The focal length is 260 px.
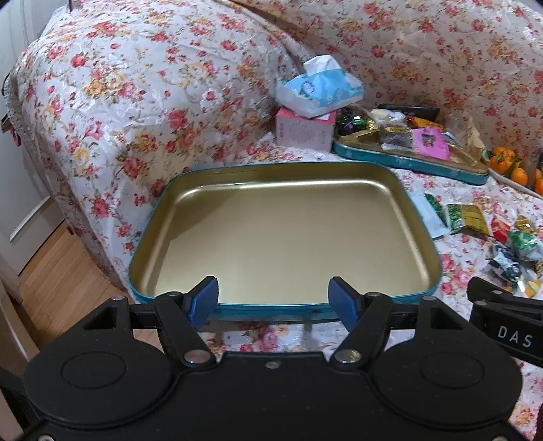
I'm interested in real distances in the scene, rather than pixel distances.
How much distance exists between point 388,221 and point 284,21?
1.398 feet

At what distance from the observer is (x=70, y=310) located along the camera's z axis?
32.45 inches

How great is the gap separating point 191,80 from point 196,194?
16.1 centimetres

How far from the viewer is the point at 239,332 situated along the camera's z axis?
22.3cm

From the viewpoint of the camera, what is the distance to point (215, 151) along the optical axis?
1.196 feet

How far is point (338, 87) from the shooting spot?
0.390 m

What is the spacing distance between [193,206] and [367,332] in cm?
30.5

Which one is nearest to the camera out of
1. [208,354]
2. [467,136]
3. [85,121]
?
[208,354]

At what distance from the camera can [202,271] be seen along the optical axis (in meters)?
0.261

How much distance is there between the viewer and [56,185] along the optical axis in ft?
0.982

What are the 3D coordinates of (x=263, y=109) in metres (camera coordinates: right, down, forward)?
(-0.014, -0.200, 0.428)

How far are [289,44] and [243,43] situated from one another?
0.398ft

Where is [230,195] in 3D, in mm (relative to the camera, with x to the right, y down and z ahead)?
(-57, -34, 350)

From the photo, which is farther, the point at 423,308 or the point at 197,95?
the point at 197,95

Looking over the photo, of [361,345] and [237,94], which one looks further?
[237,94]

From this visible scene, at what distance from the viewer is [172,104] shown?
10.64 inches

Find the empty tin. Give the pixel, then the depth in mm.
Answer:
(281,217), 313 mm

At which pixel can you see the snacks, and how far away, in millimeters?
(483, 231), 248 millimeters

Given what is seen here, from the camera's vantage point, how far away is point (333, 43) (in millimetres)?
411
